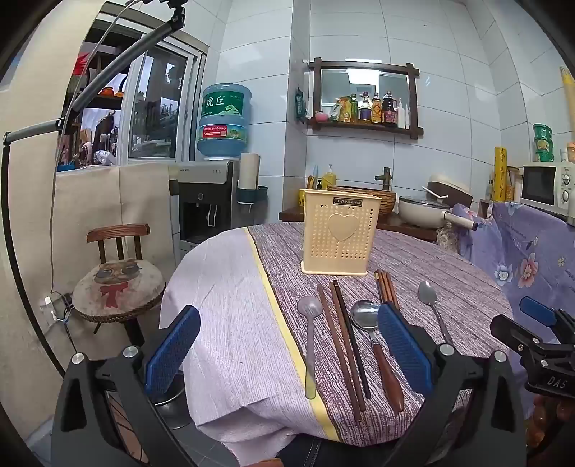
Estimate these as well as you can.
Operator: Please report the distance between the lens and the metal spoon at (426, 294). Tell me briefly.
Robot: The metal spoon at (426, 294) is at a depth of 31.6 cm.
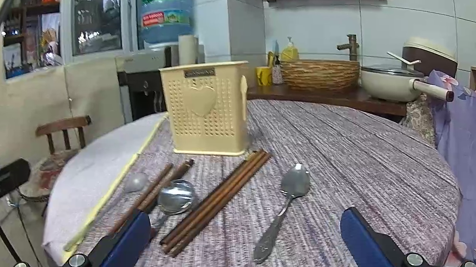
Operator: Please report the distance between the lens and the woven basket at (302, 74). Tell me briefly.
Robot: The woven basket at (302, 74) is at a depth of 93.1 cm.
